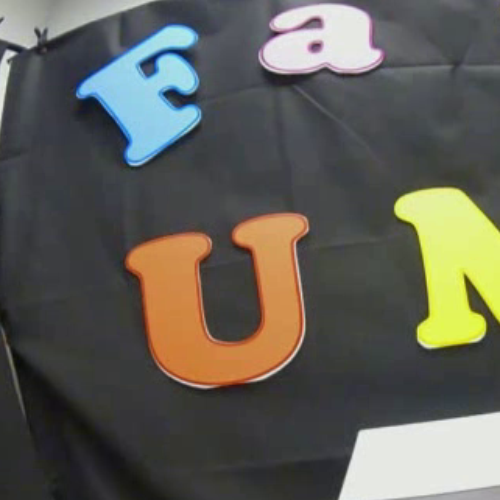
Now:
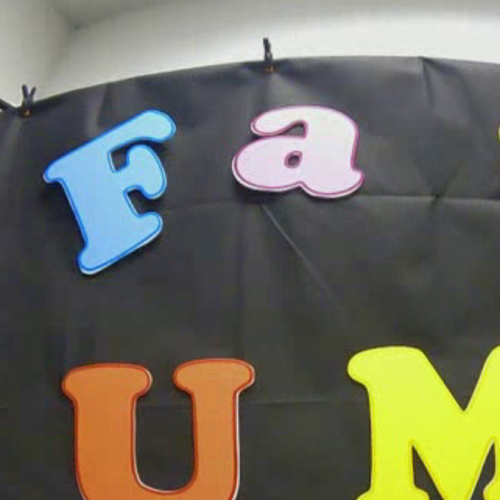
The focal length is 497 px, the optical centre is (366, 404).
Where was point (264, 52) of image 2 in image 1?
out of view
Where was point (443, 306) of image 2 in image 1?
[475, 152]
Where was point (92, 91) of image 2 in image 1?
[106, 20]
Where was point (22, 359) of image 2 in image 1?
[82, 250]
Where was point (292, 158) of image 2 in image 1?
[314, 45]
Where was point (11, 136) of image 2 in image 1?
[33, 70]
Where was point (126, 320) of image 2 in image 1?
[179, 198]
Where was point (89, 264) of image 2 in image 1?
[136, 157]
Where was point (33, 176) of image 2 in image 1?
[65, 97]
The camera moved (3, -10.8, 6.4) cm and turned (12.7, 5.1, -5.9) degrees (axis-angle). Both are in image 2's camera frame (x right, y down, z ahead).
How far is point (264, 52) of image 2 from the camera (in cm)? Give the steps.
Match in image 1: out of view, so can't triangulate
Depth by eye ~ 74.7 cm
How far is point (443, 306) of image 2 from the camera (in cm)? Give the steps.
Match in image 1: (475, 152)
Lens distortion: too large to triangulate
Depth by eye ~ 74.0 cm
